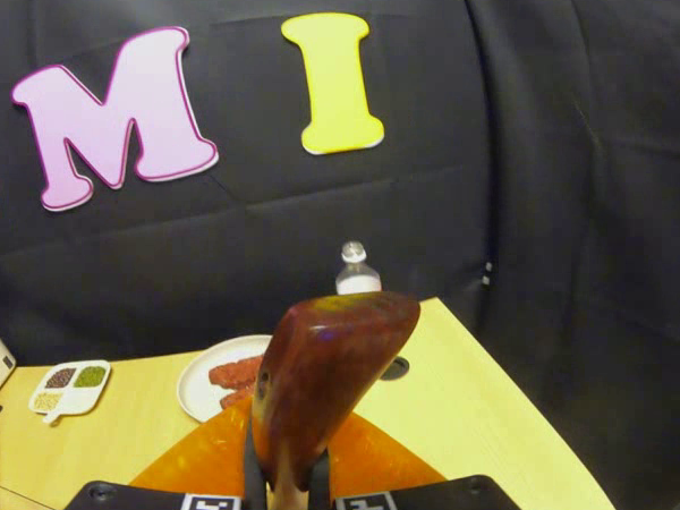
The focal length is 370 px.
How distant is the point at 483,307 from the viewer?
0.903 m

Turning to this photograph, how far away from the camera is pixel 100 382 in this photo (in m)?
0.479

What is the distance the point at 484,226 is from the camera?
811 mm

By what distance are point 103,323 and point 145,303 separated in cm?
11.7

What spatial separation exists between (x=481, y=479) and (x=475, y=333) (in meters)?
0.947

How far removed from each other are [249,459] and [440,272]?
0.768 meters

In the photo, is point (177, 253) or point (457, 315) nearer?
point (177, 253)

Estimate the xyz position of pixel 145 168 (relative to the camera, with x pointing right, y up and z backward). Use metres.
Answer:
(-0.331, 0.169, -0.544)

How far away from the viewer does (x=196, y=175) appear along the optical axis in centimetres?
57.7

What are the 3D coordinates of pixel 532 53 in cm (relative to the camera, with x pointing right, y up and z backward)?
(41.3, 44.3, -54.9)

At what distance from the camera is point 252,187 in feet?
2.020

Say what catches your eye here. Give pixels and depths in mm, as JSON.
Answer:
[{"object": "spoon", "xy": [314, 387], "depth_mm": 75}]

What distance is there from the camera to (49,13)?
35.4 cm

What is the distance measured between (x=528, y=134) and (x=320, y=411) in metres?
0.761

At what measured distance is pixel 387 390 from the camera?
45.2cm

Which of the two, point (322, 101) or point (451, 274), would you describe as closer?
point (322, 101)

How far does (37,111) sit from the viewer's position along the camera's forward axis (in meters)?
0.429

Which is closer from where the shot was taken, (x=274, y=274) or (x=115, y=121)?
(x=115, y=121)
